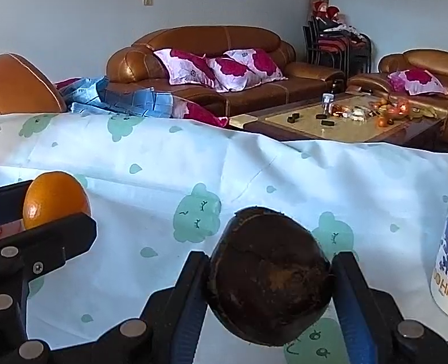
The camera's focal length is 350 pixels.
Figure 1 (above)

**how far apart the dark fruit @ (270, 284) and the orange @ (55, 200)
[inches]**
4

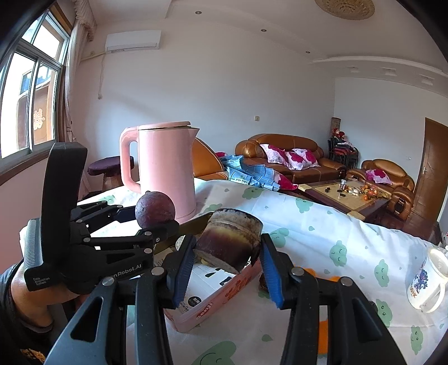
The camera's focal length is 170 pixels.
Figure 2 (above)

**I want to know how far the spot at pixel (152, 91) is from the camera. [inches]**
76

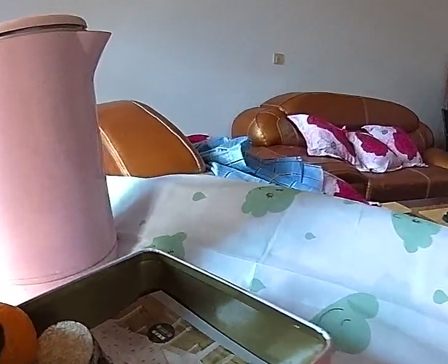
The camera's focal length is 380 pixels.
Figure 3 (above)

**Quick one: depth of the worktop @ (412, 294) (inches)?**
10

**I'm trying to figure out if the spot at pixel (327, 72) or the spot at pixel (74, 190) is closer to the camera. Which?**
spot at pixel (74, 190)

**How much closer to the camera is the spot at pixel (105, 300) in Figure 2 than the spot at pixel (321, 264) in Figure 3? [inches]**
9

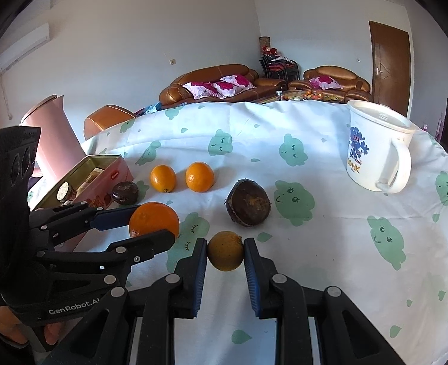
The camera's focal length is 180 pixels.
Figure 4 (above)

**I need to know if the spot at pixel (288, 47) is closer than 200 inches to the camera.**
Yes.

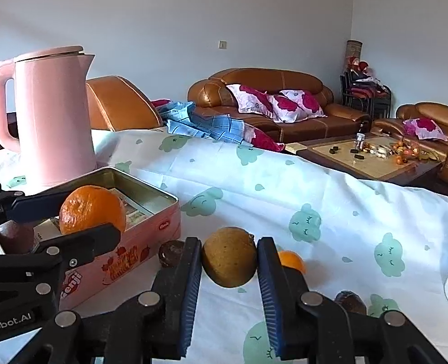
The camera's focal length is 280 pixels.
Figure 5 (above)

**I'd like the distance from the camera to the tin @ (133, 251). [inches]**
10

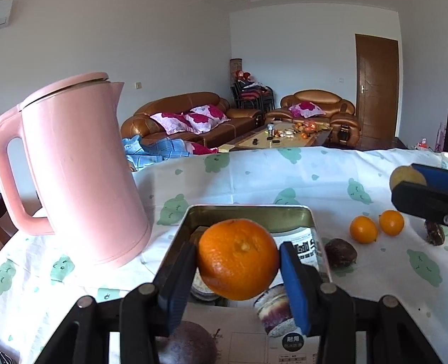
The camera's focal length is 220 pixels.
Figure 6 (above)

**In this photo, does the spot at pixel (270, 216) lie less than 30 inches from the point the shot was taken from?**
Yes.

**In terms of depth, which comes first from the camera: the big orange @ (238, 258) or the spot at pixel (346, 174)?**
big orange @ (238, 258)

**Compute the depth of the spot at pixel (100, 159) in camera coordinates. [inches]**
8

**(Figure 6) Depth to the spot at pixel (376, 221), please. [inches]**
10

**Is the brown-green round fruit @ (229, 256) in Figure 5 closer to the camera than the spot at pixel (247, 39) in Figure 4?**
Yes.

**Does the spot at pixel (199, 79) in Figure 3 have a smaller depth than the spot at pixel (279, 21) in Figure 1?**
Yes.

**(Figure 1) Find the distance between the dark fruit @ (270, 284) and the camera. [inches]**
4

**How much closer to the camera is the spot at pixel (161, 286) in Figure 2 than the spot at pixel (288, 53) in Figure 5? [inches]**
127

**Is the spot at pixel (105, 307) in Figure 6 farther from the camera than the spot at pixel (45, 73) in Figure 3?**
No.

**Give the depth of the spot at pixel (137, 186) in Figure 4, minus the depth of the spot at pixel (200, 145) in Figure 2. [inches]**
-47

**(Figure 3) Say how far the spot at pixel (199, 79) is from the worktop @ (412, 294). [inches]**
98

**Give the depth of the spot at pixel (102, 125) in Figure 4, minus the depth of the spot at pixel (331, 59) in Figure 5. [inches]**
-105

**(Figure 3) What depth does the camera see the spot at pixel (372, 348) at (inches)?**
9

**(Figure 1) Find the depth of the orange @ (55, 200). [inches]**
6

